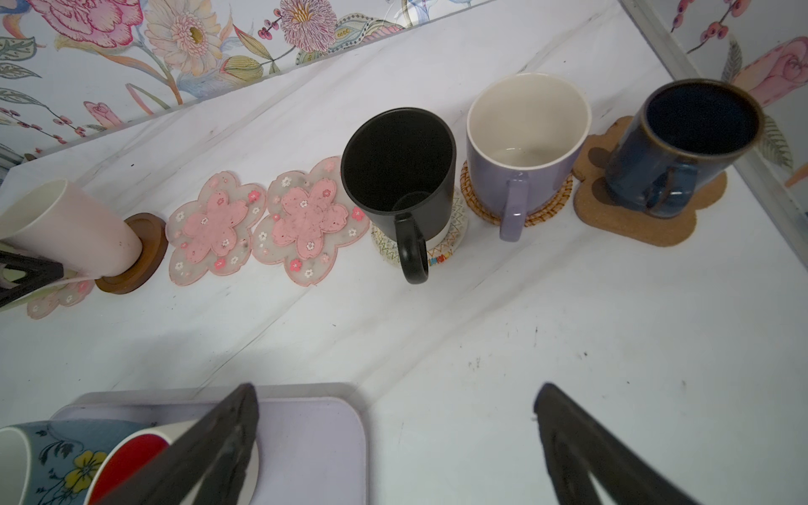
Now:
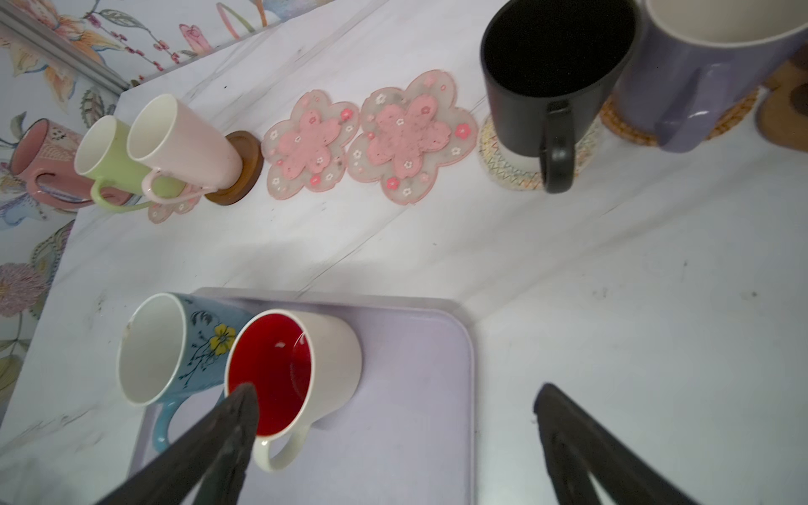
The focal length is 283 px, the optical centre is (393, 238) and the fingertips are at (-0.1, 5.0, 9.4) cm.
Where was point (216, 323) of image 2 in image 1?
[79, 452]
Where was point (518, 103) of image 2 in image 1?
[373, 214]
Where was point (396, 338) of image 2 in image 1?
[294, 432]
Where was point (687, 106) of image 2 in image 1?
[506, 208]
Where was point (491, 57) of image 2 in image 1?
[349, 176]
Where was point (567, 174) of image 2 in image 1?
[419, 268]
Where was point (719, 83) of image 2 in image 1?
[522, 193]
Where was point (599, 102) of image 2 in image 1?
[447, 201]
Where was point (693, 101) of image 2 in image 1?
[507, 206]
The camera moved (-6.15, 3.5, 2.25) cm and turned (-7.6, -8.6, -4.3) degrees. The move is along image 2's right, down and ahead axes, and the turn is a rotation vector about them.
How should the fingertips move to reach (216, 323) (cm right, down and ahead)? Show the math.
Match in image 1: (79, 452)
Lens distortion: small
Without the rotation = (79, 452) rotated by (7.6, 8.6, 4.3) degrees = (168, 358)
Shift in x = 168 - 216 = -48 px
Pixels from centre = 168 - 393 = -225 px
Depth = (focal length × move right - pixels from centre × move ahead) / shift = (283 × (-6.15) - (-225) × 2.25) / (-48) = (-1740.45 - (-506.25)) / (-48) = -1234.2 / (-48) = 25.7 cm
Right of the camera ≈ -16.1 cm
Down from the camera ≈ 7.2 cm
Offset = (right, down, depth) - fingertips = (-16.1, 7.2, 25.7) - (-0.1, 5.0, 9.4) = (-16.0, 2.2, 16.3) cm
Between the fingers? no
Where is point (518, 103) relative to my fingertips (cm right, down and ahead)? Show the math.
Match in image 1: (373, 214)
Lens distortion: small
Without the rotation = (373, 214) rotated by (7.6, 8.6, 4.3) degrees = (419, 176)
Shift in x = 419 - 518 = -99 px
Pixels from centre = 419 - 393 = 26 px
Depth = (focal length × move right - pixels from centre × move ahead) / shift = (283 × (-6.15) - 26 × 2.25) / (-99) = (-1740.45 - 58.5) / (-99) = -1798.95 / (-99) = 18.2 cm
Right of the camera ≈ 8.1 cm
Down from the camera ≈ -8.1 cm
Offset = (right, down, depth) - fingertips = (8.1, -8.1, 18.2) - (-0.1, 5.0, 9.4) = (8.2, -13.1, 8.8) cm
Between the fingers? no
